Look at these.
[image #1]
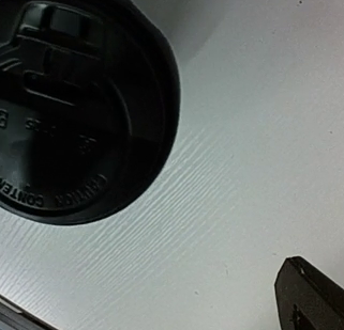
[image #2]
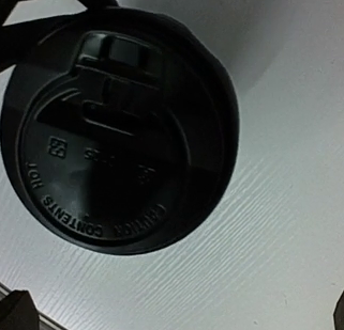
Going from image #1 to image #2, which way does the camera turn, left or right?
left
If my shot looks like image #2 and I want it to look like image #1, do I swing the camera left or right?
right
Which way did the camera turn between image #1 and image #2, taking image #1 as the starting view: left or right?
left
